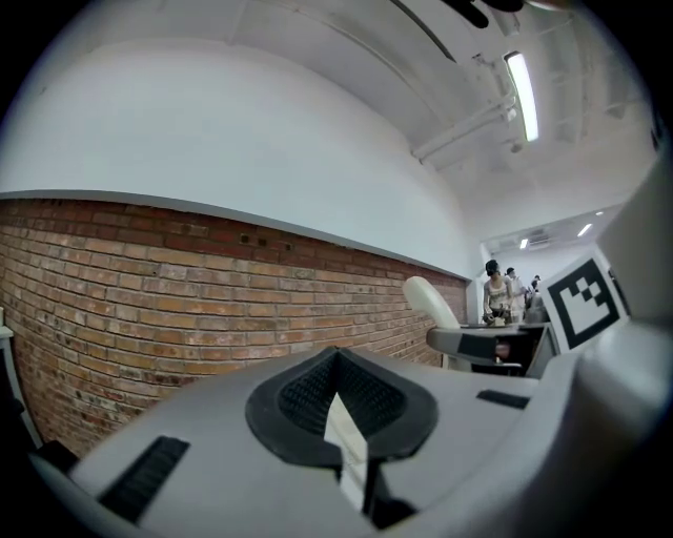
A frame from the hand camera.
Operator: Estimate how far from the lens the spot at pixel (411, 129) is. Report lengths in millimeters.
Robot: Approx. 1593 millimeters.
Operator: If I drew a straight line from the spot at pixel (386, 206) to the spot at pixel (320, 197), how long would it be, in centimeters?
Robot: Approx. 51.6 centimeters.
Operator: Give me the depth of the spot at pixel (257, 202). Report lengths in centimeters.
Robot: Approx. 53.1 centimeters.
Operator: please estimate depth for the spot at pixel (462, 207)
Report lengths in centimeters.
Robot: Approx. 272.9 centimeters.
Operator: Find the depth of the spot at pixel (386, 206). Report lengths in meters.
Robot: Approx. 1.000 meters.
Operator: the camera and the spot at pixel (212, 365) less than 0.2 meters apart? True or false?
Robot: False.
